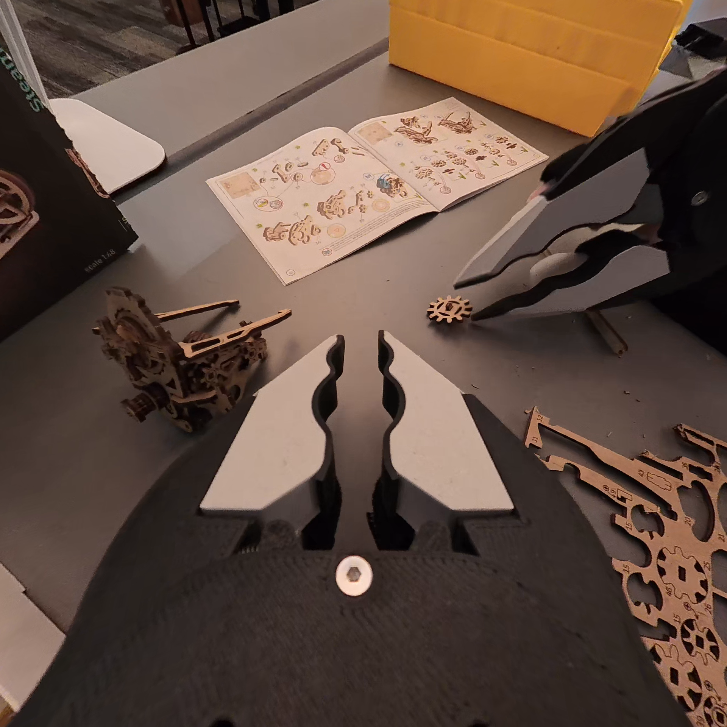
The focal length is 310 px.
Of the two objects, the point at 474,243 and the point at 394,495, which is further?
the point at 474,243

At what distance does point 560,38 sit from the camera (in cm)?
28.9

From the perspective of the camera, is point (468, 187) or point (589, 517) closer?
point (589, 517)

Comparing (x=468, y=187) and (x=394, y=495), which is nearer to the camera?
(x=394, y=495)

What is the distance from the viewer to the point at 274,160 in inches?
10.97

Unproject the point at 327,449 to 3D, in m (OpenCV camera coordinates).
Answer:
(-0.009, 0.022, 0.077)

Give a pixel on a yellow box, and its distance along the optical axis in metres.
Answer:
(527,59), 0.313 metres

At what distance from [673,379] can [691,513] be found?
3.34 inches

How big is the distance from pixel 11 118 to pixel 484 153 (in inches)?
13.68

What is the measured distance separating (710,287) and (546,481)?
263 mm

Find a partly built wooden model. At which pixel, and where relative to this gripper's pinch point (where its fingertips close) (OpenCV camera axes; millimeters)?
(173,360), offset (-78, 13, -27)

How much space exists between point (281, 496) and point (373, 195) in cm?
25.9

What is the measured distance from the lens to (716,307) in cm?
21.0

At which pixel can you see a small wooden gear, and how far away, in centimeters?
[449, 309], 20.7 centimeters

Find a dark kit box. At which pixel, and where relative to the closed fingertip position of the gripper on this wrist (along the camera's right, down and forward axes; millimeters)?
(51, 220), offset (-181, -69, 25)

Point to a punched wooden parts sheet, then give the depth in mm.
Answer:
(668, 551), 153 mm

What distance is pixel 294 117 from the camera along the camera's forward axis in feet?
1.057

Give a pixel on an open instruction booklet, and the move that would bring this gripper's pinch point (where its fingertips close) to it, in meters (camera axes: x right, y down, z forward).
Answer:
(370, 184), offset (0.006, -0.140, 0.111)

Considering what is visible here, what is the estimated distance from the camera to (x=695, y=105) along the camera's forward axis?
0.428 ft

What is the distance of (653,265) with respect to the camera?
6.56 inches

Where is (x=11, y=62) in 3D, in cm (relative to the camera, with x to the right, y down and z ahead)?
(-16.1, -13.8, 14.0)

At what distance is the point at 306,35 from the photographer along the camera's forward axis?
419mm

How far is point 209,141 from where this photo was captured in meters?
0.294
